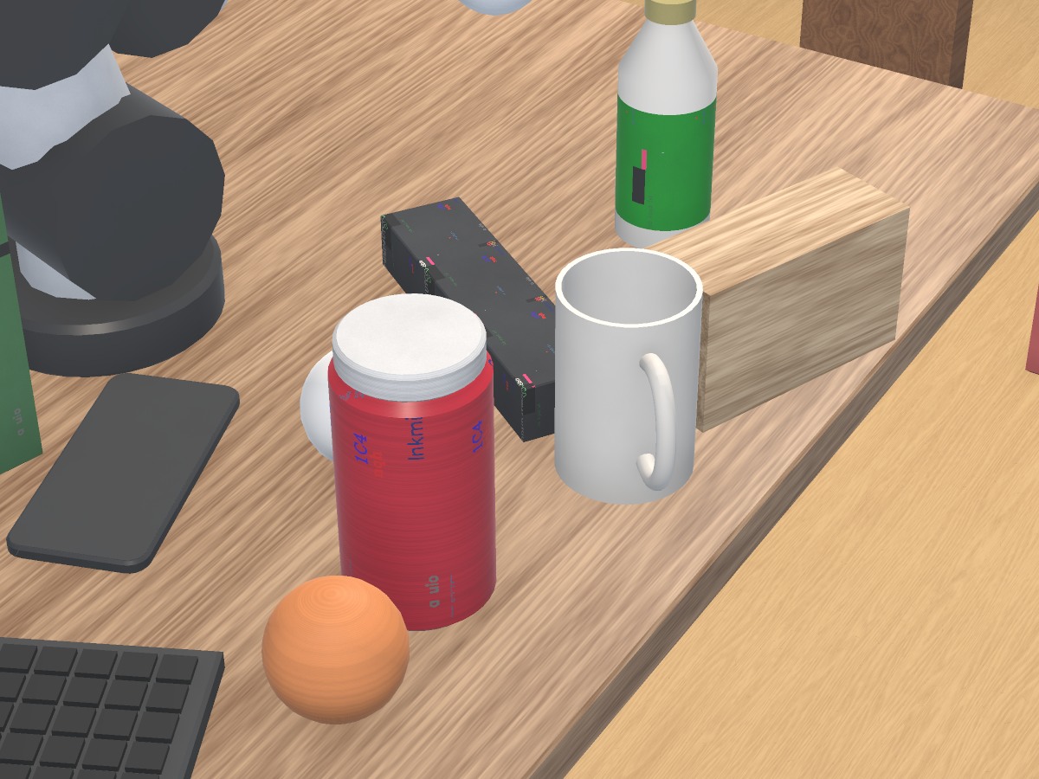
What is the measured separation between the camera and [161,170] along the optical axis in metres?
1.182

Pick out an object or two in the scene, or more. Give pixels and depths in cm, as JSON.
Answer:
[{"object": "ball", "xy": [335, 649], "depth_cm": 95.3}, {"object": "phone", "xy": [125, 473], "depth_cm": 113.4}]

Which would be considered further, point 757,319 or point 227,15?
point 227,15

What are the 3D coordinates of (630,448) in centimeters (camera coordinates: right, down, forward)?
(5.6, 3.0, 110.3)

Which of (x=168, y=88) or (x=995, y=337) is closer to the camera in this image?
(x=168, y=88)

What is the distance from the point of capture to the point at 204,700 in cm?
98.8

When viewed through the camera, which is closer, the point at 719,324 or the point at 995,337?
the point at 719,324

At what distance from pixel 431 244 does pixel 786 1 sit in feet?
7.076

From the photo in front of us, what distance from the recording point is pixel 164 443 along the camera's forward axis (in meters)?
1.155

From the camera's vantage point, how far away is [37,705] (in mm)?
980

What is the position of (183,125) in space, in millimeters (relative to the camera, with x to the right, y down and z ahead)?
(-182, -142, 1179)

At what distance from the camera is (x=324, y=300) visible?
128.3 cm

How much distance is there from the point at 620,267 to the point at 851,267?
0.144 metres

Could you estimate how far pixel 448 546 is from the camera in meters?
1.012

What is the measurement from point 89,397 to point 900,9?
1915 mm

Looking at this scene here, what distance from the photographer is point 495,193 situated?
54.49 inches

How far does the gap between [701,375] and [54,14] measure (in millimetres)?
381

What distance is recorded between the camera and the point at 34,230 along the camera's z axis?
1.168 metres
